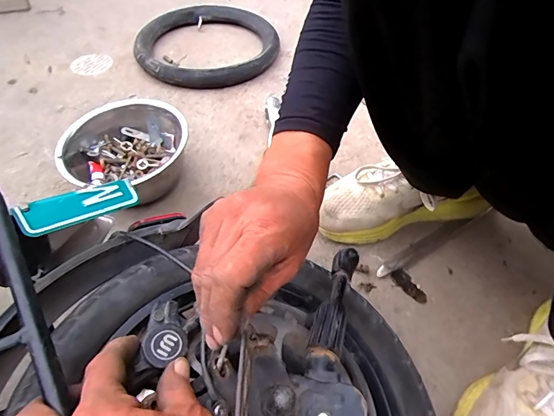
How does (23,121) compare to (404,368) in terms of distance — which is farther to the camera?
(23,121)

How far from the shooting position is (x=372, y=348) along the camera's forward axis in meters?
0.364

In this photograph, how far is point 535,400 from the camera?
34.1 cm

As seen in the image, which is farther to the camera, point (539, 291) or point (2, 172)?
point (2, 172)

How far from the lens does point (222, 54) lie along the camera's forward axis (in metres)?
0.851

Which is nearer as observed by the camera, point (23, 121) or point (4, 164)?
point (4, 164)

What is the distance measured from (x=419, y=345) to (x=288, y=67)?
24.49 inches

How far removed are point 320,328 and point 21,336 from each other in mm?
201

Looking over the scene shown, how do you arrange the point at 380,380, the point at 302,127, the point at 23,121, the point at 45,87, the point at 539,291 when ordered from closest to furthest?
the point at 302,127 → the point at 380,380 → the point at 539,291 → the point at 23,121 → the point at 45,87

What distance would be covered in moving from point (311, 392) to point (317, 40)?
28.1cm

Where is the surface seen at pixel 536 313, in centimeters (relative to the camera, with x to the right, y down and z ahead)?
(31.6, 12.9, 45.5)

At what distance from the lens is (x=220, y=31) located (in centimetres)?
92.2

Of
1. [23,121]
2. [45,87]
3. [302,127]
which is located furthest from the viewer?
[45,87]

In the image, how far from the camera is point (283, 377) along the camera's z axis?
257 millimetres

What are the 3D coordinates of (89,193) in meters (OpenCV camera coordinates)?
(-0.168, -0.013, 0.334)

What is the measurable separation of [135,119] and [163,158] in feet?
0.262

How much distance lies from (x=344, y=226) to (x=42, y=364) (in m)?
0.377

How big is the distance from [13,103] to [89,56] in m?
0.202

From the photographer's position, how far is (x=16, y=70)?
0.736 meters

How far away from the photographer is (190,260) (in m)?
0.358

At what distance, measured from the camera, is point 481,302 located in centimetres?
47.3

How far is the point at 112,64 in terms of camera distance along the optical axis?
31.37 inches

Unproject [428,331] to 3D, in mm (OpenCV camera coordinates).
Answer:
(182, 149, 450)
